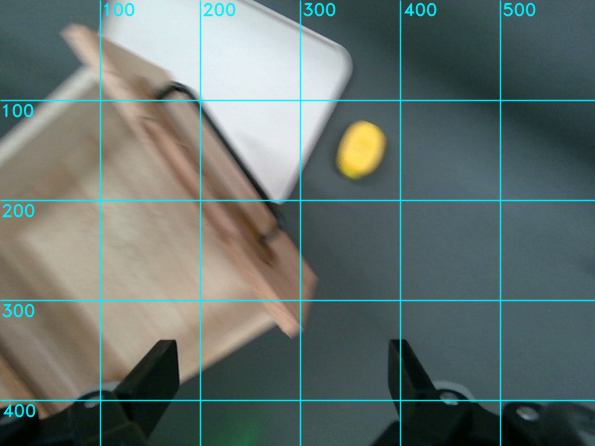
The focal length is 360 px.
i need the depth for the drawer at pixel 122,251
The drawer at pixel 122,251 has a depth from the camera of 363 mm.
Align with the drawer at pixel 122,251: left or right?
To center on the drawer at pixel 122,251, the arm must translate left.
